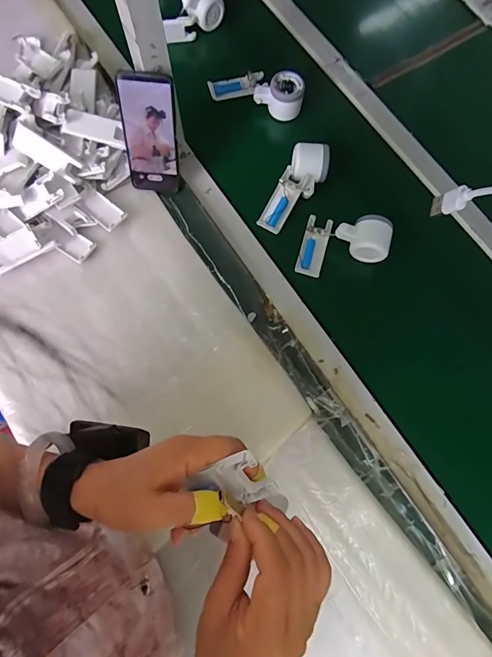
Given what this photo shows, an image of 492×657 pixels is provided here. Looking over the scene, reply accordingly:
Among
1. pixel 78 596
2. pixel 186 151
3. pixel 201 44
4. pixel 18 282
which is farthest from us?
pixel 201 44

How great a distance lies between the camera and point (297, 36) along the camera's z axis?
73.4 centimetres

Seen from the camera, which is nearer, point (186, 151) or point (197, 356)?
point (197, 356)

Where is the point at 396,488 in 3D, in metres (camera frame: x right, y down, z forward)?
(0.206, 0.218, 0.516)

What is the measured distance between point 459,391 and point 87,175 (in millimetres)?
805

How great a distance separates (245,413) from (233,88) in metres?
0.575

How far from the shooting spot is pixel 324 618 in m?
0.463

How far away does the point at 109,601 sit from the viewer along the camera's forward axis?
27.9cm

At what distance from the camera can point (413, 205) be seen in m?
0.773

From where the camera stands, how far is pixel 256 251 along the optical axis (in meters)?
0.610

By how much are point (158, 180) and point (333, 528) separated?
573mm

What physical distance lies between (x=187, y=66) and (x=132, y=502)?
0.788 m

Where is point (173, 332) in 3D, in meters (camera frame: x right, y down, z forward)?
(-0.108, 0.006, 0.563)

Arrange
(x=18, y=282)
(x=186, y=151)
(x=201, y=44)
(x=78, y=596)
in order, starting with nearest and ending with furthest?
(x=78, y=596)
(x=18, y=282)
(x=186, y=151)
(x=201, y=44)

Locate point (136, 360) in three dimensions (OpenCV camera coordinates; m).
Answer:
(-0.163, 0.047, 0.558)

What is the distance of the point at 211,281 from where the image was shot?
1.869 feet

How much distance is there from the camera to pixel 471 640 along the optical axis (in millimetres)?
464

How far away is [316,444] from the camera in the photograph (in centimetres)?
52.7

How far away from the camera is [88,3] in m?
0.652

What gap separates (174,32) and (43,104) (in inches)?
11.99

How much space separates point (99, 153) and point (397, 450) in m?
0.620

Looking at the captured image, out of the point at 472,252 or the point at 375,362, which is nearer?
the point at 472,252

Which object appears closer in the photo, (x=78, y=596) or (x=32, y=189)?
(x=78, y=596)
